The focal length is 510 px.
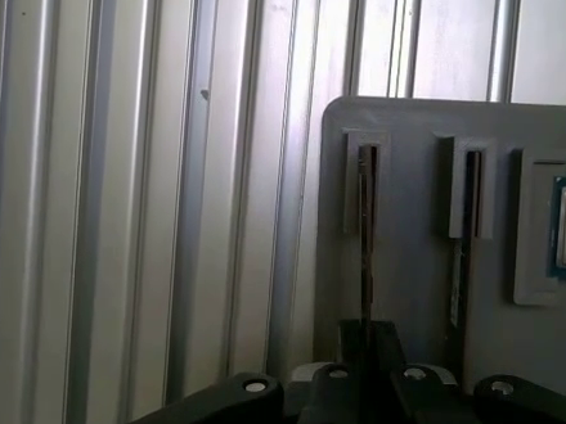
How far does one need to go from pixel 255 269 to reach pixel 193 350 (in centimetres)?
4.1

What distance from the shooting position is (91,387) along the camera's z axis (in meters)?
0.21

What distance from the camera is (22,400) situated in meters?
0.22

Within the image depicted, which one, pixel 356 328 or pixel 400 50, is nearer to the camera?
pixel 356 328

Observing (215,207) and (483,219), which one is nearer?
(483,219)

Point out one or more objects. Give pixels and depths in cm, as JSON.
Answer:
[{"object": "holder plate", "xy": [431, 130], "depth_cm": 18.8}, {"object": "ram", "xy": [365, 233], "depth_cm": 18.9}]

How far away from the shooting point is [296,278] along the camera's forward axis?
203 mm

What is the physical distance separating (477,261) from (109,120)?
15.3 cm

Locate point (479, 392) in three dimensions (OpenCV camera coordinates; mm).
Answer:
(40, 37, 103)

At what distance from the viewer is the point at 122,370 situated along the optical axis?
21.3 cm

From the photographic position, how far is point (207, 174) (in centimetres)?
20.2

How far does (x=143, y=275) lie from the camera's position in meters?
0.21

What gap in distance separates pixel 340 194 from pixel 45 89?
4.82 inches

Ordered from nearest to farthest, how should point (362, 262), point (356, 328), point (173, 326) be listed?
point (356, 328) → point (362, 262) → point (173, 326)

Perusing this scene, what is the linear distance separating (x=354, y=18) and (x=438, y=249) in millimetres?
96

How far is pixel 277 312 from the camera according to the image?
206 millimetres

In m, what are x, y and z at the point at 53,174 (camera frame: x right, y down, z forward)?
(-0.090, -0.015, 0.207)

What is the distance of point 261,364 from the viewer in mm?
208
